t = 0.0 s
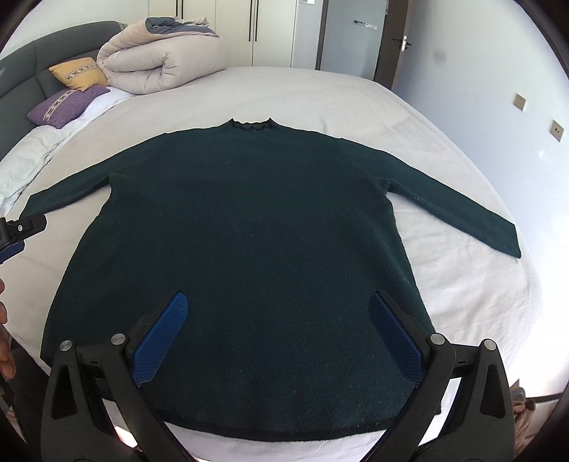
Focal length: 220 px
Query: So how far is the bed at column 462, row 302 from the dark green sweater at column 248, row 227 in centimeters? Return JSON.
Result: {"estimate_cm": 36.3}
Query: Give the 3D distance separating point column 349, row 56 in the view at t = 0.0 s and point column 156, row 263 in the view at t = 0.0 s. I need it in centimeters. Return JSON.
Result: {"estimate_cm": 391.9}
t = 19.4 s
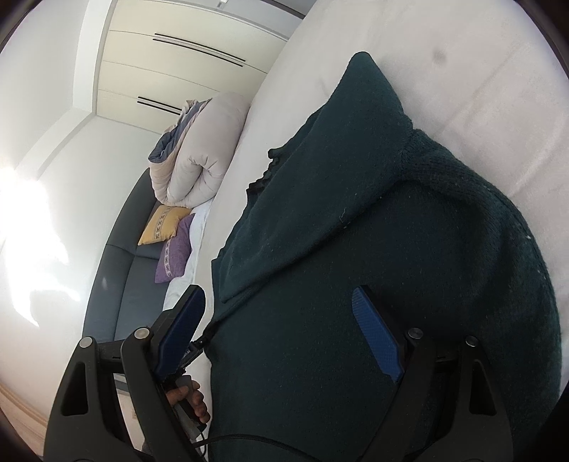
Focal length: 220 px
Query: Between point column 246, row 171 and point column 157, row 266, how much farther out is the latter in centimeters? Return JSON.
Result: {"estimate_cm": 79.9}
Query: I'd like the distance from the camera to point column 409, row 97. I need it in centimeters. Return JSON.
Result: {"estimate_cm": 14.6}
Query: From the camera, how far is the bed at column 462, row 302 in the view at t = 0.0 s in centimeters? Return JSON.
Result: {"estimate_cm": 25.4}
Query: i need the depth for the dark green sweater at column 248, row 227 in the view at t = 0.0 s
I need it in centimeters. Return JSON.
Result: {"estimate_cm": 32.1}
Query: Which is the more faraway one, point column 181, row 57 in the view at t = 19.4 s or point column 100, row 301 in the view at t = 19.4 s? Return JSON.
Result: {"estimate": "point column 181, row 57 in the view at t = 19.4 s"}
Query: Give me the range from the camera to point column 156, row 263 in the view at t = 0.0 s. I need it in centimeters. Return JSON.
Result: {"estimate_cm": 27.1}
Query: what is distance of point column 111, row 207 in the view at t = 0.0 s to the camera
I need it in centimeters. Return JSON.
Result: {"estimate_cm": 33.3}
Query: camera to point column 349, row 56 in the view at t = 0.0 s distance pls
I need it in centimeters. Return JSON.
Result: {"estimate_cm": 259.3}
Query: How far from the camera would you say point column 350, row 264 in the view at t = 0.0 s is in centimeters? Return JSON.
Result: {"estimate_cm": 28.5}
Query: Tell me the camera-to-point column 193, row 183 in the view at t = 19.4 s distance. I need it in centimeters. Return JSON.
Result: {"estimate_cm": 123.7}
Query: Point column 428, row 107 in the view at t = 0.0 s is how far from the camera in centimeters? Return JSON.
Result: {"estimate_cm": 135.0}
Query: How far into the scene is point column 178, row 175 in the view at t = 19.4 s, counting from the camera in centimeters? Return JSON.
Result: {"estimate_cm": 116.4}
